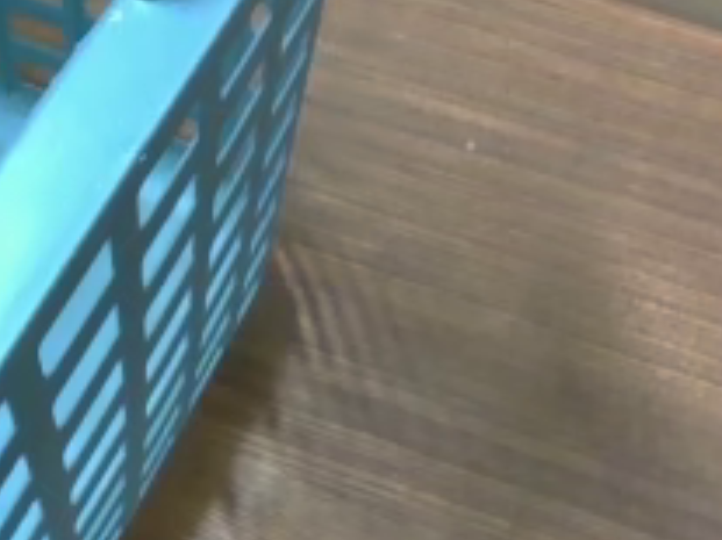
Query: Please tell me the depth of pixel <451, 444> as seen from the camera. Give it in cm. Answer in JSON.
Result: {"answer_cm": 42.5}
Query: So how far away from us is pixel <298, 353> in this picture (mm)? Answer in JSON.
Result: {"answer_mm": 441}
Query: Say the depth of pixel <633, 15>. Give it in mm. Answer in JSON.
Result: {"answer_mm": 554}
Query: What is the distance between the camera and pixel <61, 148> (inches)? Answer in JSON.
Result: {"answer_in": 6.4}
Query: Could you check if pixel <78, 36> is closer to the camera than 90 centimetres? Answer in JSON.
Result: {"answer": true}
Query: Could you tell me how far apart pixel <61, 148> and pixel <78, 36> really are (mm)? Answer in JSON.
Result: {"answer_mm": 273}
